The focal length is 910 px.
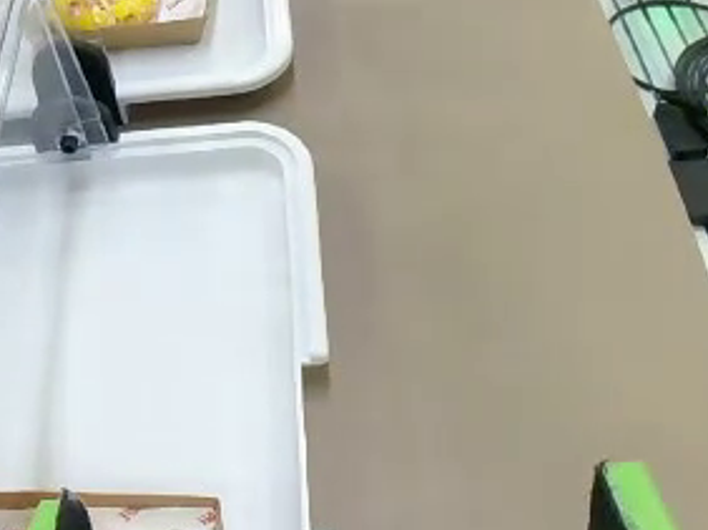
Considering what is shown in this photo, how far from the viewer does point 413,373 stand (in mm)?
517

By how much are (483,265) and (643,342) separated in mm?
110

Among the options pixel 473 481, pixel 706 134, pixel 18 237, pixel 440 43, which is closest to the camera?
pixel 473 481

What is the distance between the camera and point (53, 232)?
0.564 metres

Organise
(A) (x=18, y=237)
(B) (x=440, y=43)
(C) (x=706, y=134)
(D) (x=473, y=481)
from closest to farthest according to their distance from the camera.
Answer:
(D) (x=473, y=481) → (A) (x=18, y=237) → (B) (x=440, y=43) → (C) (x=706, y=134)

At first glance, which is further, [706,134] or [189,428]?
[706,134]

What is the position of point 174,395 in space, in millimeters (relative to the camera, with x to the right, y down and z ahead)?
(-100, 74, 501)

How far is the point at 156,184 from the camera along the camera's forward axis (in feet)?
1.916

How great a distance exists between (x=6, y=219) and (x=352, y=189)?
23.0 cm

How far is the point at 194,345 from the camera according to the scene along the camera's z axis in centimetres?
51.8

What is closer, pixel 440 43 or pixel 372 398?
pixel 372 398

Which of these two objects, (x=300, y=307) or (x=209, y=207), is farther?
(x=209, y=207)

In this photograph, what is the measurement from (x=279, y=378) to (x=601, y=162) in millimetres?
267

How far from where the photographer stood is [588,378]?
0.514 metres

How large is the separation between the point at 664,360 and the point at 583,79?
23.2 centimetres

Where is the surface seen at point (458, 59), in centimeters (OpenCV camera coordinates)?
(7.9, -15.1, 66.1)

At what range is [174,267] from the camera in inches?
21.59

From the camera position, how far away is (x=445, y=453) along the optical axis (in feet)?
1.606

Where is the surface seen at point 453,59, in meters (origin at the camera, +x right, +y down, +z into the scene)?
(0.075, -0.151, 0.661)

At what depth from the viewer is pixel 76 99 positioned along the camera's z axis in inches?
21.35

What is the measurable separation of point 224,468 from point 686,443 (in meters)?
0.259

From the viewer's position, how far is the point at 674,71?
2.810ft

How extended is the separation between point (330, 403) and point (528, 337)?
123mm
